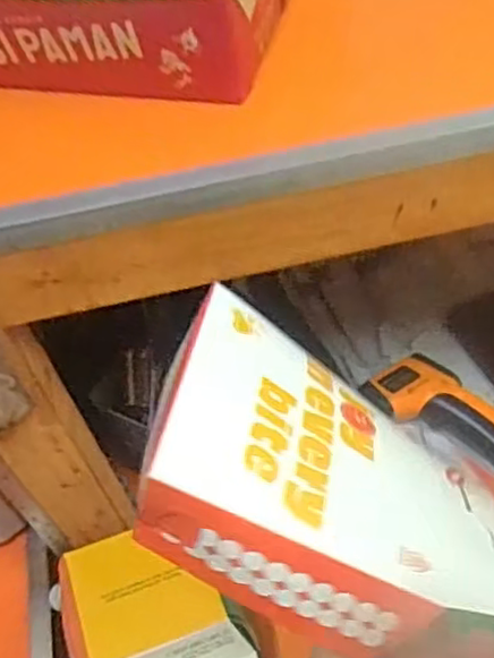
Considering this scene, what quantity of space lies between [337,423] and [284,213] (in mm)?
164

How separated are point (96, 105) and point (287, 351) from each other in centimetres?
26.7

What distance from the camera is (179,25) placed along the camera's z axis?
39.7 centimetres

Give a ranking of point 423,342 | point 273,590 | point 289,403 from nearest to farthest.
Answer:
point 273,590
point 289,403
point 423,342

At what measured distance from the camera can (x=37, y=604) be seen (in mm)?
587

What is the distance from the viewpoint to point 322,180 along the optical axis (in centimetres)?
40.2

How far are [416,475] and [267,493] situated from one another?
7.6 centimetres

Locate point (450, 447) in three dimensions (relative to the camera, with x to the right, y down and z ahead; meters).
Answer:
(0.177, 0.103, 0.645)

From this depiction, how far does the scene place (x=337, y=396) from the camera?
294 mm

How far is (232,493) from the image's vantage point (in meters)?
0.234

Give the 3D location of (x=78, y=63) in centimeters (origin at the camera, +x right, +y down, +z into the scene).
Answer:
(-8.6, -13.5, 42.7)

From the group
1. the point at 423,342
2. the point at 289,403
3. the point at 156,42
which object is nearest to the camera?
the point at 289,403

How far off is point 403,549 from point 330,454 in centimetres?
4.2

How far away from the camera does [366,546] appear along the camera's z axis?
0.241 meters

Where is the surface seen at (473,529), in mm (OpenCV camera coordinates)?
(86, 76, 277)

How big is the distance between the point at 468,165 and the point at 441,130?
23mm

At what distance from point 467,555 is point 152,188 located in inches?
9.23

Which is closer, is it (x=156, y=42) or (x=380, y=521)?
(x=380, y=521)

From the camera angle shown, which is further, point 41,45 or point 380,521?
point 41,45

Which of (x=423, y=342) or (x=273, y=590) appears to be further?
(x=423, y=342)

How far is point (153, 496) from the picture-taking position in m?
0.227

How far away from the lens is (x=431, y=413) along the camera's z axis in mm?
655

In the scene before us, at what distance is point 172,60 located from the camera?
40.9 cm
